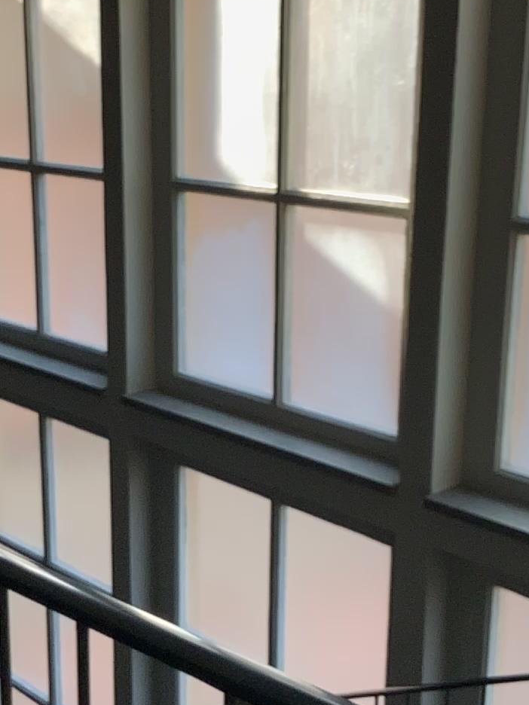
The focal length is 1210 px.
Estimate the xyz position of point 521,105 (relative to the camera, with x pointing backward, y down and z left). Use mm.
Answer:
(-3793, -753, -783)

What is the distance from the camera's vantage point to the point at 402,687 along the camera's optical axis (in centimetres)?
440

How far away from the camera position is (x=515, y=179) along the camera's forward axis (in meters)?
3.85

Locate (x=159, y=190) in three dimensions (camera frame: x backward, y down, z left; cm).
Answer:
(-496, -66, 43)

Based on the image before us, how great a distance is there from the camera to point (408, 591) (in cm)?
424

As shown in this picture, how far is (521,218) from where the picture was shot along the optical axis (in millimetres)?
3876

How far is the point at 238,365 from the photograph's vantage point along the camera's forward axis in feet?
16.4

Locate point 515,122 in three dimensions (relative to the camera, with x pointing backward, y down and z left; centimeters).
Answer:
(-381, -70, -77)

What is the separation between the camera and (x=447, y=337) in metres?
3.96

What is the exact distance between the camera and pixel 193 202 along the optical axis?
16.4 ft

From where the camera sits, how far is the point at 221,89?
4926mm

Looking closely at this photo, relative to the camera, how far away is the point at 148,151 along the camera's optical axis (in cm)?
493
